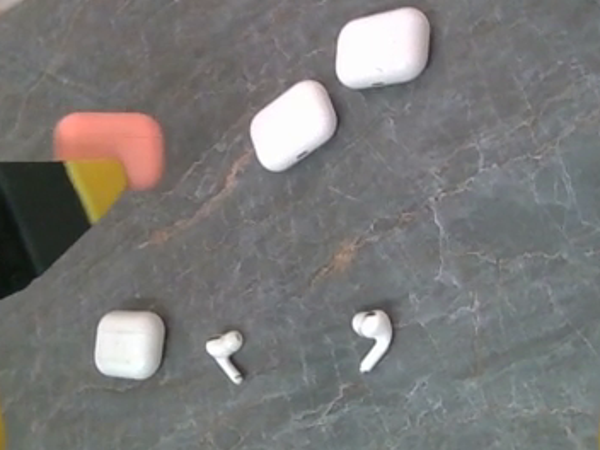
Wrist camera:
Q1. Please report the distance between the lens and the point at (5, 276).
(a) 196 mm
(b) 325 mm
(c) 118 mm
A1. b

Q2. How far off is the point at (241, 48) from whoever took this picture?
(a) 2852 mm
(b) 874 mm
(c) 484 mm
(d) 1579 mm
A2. c

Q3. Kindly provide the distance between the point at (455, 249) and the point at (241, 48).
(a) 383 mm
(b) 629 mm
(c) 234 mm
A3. c

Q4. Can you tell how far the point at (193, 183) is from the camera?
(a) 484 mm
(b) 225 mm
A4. a

